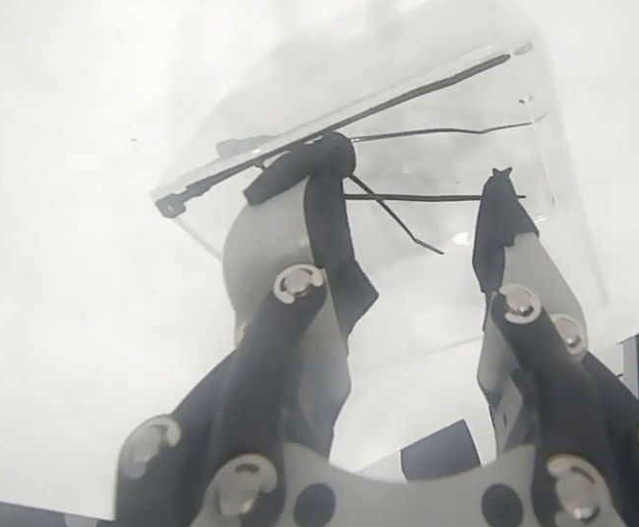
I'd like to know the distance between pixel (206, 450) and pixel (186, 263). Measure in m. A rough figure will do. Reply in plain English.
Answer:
Measured point to point, pixel (206, 450) and pixel (186, 263) are 0.12m apart.
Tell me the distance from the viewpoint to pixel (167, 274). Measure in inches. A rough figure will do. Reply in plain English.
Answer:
Along the camera's viewing axis, pixel (167, 274) is 8in out.
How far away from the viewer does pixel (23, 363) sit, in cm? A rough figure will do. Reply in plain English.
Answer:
From the lens, pixel (23, 363) is about 27cm away.
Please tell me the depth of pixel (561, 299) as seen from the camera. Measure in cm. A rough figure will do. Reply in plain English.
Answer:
Pixel (561, 299) appears at a camera distance of 9cm.
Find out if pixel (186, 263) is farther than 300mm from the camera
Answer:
No.
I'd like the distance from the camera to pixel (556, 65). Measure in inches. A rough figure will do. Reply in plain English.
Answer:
Along the camera's viewing axis, pixel (556, 65) is 4in out.
